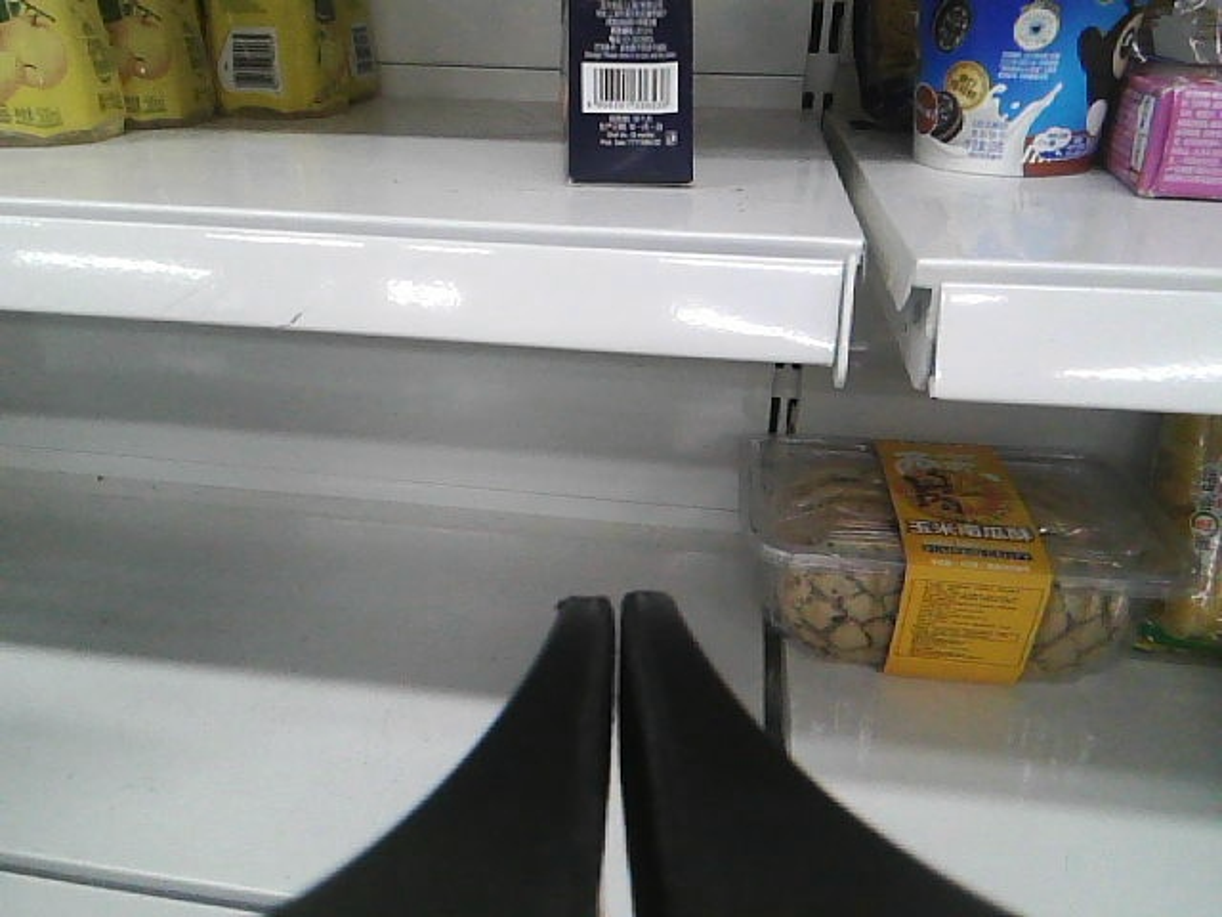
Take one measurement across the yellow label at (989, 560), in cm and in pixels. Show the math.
True size ≈ 7.3 cm
Edges: (908, 563), (1049, 559)
Size in pixels = √((1049 − 908)² + (563 − 559)²) = 141 px
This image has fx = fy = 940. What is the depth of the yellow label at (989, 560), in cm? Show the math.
Depth = focal length × true size / size in pixels = 940 × 7.3 / 141 = 48.7 cm
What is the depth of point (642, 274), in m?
0.26
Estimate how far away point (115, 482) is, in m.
0.77
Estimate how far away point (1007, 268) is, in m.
0.23
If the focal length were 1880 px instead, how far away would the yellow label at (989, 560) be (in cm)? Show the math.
Depth = focal length × true size / size in pixels = 1880 × 7.3 / 141 = 97.3 cm
